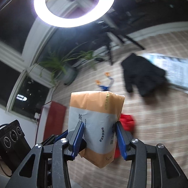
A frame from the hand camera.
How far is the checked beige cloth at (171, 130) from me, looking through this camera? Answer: 14.0 centimetres
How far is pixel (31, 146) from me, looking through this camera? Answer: 50.8 centimetres
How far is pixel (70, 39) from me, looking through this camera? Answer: 46.4 centimetres
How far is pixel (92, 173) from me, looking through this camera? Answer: 21.5 centimetres
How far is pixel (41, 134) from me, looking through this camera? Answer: 48.1 centimetres
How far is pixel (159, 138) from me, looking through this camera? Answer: 15.4 centimetres
